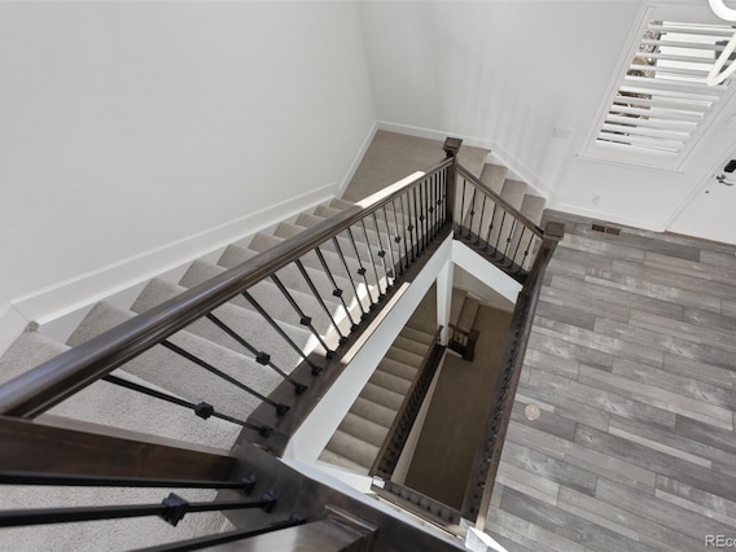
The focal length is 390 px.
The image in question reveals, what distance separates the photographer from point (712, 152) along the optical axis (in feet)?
11.4

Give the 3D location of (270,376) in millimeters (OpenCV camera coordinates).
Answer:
(-451, 465, 1817)

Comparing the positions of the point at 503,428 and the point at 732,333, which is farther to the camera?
the point at 732,333

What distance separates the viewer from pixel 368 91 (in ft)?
15.7

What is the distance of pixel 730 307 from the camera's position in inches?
144

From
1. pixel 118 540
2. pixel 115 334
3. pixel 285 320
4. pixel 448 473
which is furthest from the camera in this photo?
pixel 448 473

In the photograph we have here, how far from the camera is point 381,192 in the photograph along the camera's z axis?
1.81 m

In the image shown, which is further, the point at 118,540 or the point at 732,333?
the point at 732,333

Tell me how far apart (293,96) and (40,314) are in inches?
96.5

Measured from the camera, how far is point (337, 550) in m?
1.06

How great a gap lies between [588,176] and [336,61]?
292cm

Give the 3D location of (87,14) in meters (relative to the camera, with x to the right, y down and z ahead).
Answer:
(-1.28, -1.19, 1.81)

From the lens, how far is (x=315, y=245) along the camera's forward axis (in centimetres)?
136

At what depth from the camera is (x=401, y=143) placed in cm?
511

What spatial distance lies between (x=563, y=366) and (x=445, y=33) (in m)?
3.39

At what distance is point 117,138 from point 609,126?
4.09m

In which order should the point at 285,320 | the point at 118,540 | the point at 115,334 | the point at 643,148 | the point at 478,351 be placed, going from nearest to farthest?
the point at 115,334 → the point at 118,540 → the point at 285,320 → the point at 643,148 → the point at 478,351

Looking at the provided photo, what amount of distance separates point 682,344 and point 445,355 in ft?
9.95

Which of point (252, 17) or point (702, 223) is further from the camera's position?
point (702, 223)

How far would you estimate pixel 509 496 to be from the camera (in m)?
2.90

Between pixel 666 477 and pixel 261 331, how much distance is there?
10.4ft

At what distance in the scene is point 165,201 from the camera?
248 cm

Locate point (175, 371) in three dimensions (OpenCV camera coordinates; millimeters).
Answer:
(-891, 442, 1830)
